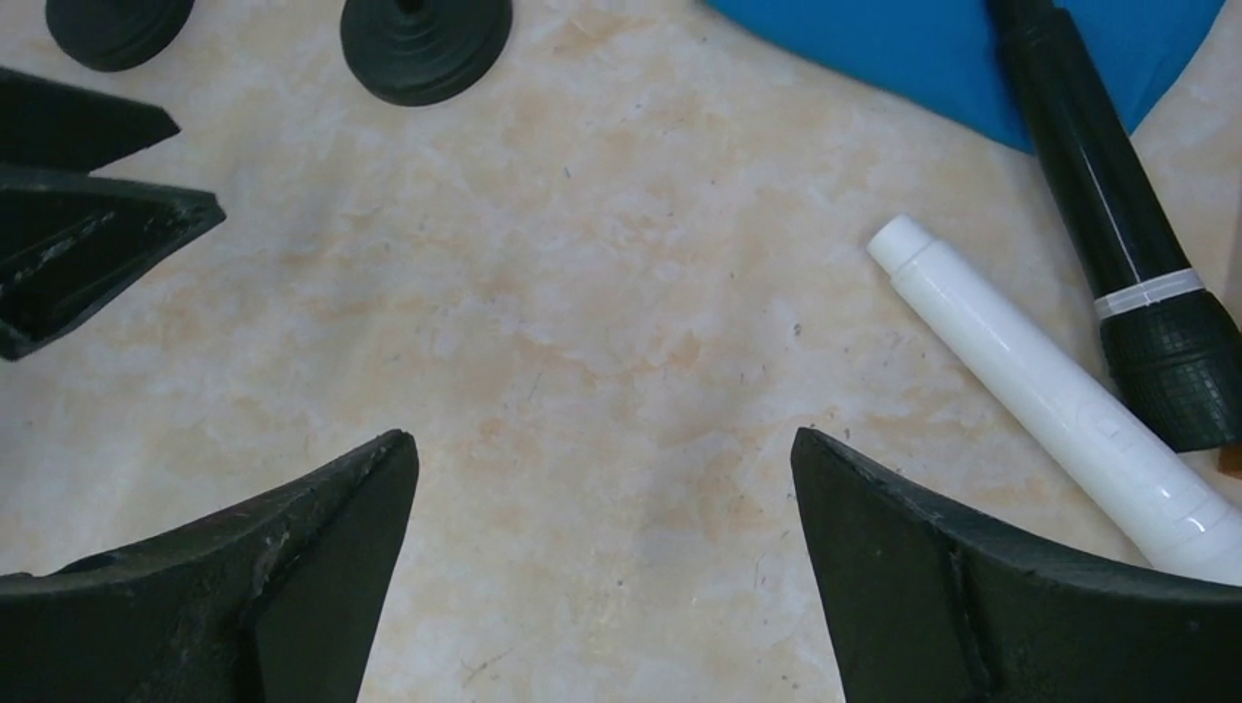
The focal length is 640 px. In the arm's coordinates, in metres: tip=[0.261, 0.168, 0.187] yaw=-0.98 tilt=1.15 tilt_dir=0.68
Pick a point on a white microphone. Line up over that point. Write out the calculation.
White microphone: at (1162, 504)
Spot straight below the gripper: (678, 489)
Error right in the image ~ 0.190 m
Error up in the image ~ -0.011 m
Image right, in the arm's axes = (cos(yaw), sin(yaw)) = (cos(-0.98), sin(-0.98)) = (0.557, -0.830)
Image up, in the arm's axes = (-sin(yaw), cos(yaw)) = (0.830, 0.557)
Move = error right * image right + error up * image up = 0.190 * (0.557, -0.830) + (-0.011) * (0.830, 0.557) = (0.097, -0.164) m
Goal = tip + move = (0.261, 0.168) + (0.097, -0.164) = (0.358, 0.004) m
Distance to move = sqrt(0.097**2 + (-0.164)**2) = 0.191 m
Lined up before moving (within 0.02 m)? 0.191 >= 0.02, so no
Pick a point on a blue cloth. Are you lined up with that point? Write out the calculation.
Blue cloth: at (911, 44)
Spot straight below the gripper: (678, 489)
Error right in the image ~ 0.127 m
Error up in the image ~ 0.218 m
Image right, in the arm's axes = (cos(yaw), sin(yaw)) = (cos(-0.98), sin(-0.98)) = (0.557, -0.830)
Image up, in the arm's axes = (-sin(yaw), cos(yaw)) = (0.830, 0.557)
Move = error right * image right + error up * image up = 0.127 * (0.557, -0.830) + 0.218 * (0.830, 0.557) = (0.252, 0.016) m
Goal = tip + move = (0.261, 0.168) + (0.252, 0.016) = (0.513, 0.184) m
Distance to move = sqrt(0.252**2 + 0.016**2) = 0.253 m
Lined up (within 0.02 m)? 0.253 >= 0.02, so no
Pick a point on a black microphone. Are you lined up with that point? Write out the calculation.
Black microphone: at (1170, 337)
Spot straight below the gripper: (678, 489)
Error right in the image ~ 0.203 m
Error up in the image ~ 0.054 m
Image right, in the arm's axes = (cos(yaw), sin(yaw)) = (cos(-0.98), sin(-0.98)) = (0.557, -0.830)
Image up, in the arm's axes = (-sin(yaw), cos(yaw)) = (0.830, 0.557)
Move = error right * image right + error up * image up = 0.203 * (0.557, -0.830) + 0.054 * (0.830, 0.557) = (0.158, -0.138) m
Goal = tip + move = (0.261, 0.168) + (0.158, -0.138) = (0.419, 0.030) m
Distance to move = sqrt(0.158**2 + (-0.138)**2) = 0.210 m
Lined up (within 0.02 m)? 0.210 >= 0.02, so no
